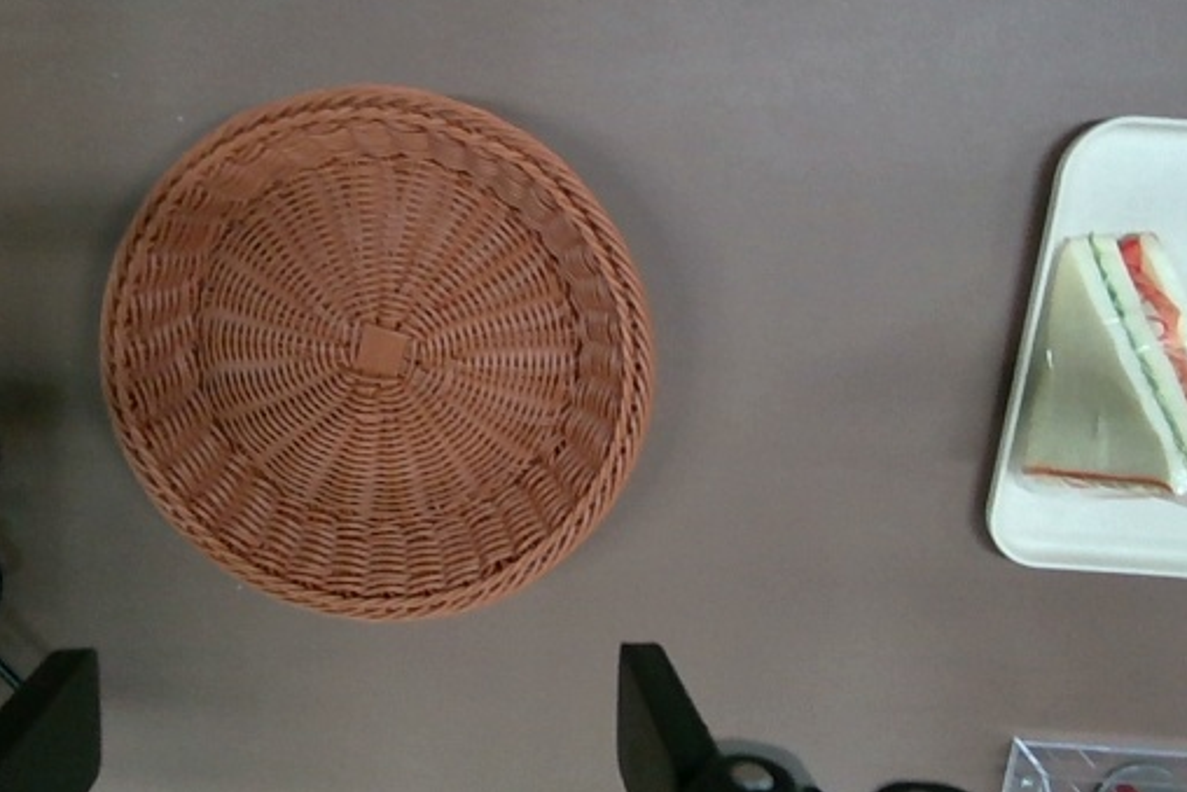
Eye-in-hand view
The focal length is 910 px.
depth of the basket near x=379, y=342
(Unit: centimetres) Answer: The depth is 52.0cm.
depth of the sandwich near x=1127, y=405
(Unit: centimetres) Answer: The depth is 46.8cm.
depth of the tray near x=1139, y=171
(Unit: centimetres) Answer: The depth is 49.4cm.
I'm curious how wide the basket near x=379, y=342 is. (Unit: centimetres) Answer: About 28.8cm across.
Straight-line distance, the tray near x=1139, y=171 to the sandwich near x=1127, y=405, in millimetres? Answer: My estimate is 130mm.
